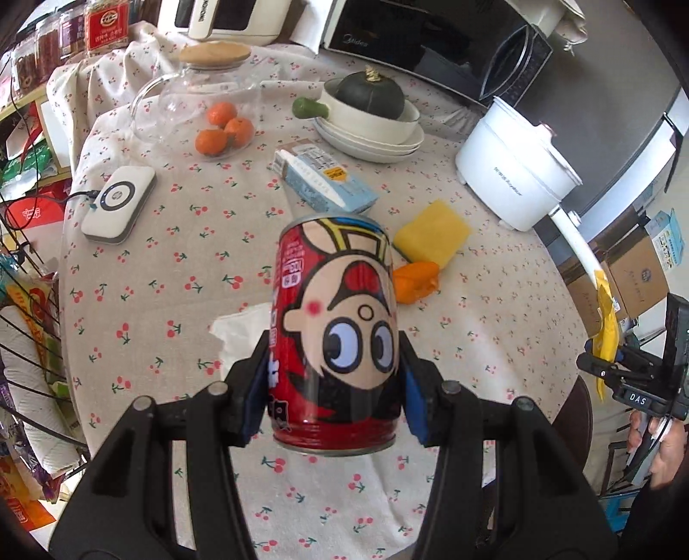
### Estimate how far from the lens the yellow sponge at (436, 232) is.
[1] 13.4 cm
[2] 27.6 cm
2

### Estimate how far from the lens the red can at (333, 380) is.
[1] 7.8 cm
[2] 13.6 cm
1

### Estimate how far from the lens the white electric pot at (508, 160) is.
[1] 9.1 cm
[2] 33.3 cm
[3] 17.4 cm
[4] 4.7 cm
2

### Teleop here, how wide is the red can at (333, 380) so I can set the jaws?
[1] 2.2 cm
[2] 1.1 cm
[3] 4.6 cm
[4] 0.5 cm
3

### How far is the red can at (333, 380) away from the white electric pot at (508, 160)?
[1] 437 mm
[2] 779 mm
1

